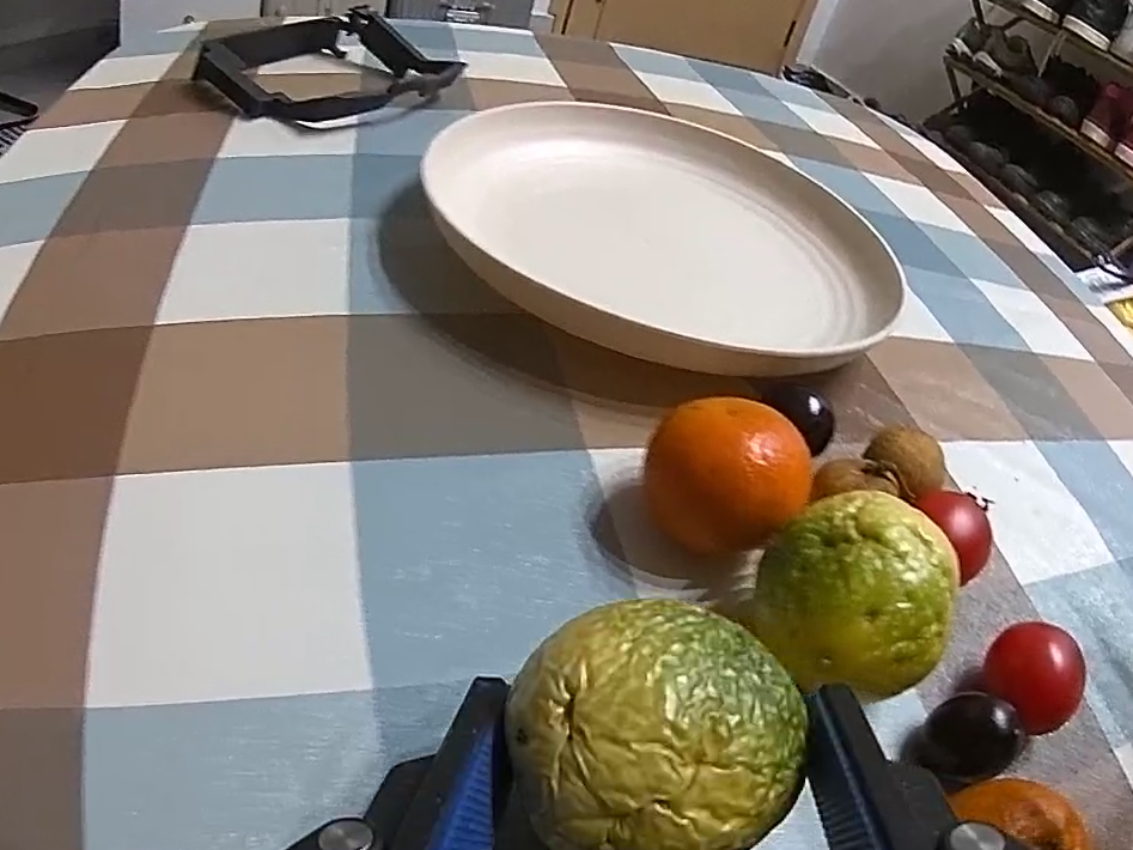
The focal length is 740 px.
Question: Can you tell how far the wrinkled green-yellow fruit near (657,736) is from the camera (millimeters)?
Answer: Looks like 97 millimeters.

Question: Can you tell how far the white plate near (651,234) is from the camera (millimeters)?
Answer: Looks like 292 millimeters.

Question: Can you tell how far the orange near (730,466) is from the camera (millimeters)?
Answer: Looks like 168 millimeters.

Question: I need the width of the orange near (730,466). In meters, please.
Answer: That'd be about 0.040 meters.

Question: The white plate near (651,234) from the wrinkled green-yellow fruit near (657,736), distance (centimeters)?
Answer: Approximately 24.2 centimeters.

